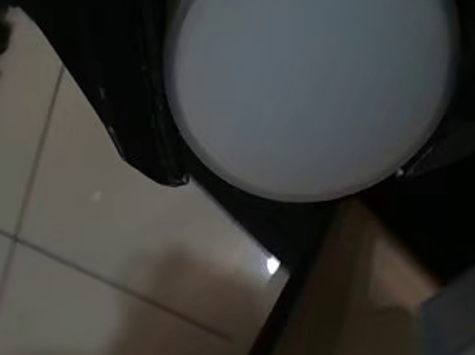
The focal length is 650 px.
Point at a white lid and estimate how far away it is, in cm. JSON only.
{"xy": [313, 38], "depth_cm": 6.8}
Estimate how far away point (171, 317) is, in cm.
80.0
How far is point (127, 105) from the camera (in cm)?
8.1
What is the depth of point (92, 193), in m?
0.776
